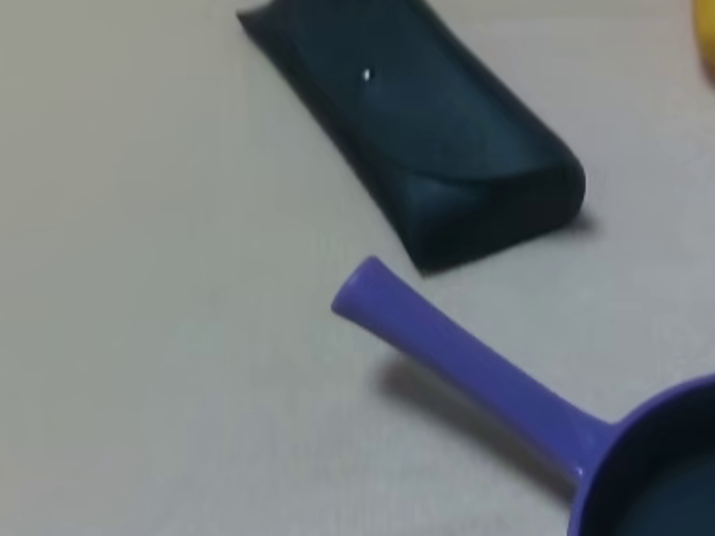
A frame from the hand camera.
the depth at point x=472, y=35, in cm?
52.0
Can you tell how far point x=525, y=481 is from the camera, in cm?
40.0
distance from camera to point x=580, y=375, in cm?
42.4
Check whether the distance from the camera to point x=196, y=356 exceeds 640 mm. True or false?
false
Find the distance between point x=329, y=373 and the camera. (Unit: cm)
42.4
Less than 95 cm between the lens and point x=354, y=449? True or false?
true
